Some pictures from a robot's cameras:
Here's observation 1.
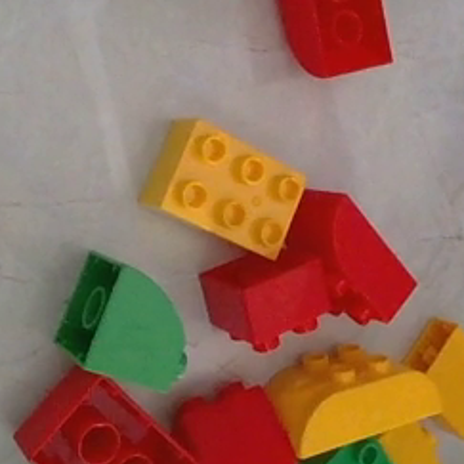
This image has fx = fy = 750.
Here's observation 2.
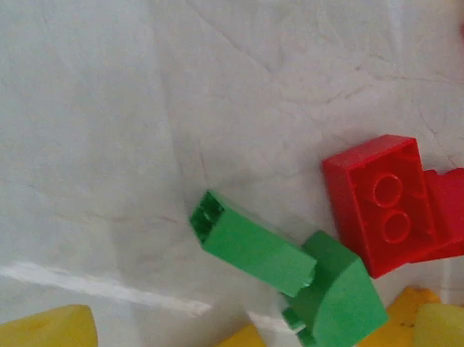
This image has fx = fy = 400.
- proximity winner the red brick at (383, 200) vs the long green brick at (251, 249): the long green brick
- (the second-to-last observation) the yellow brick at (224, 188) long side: 51mm
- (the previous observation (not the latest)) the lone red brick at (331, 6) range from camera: 265mm
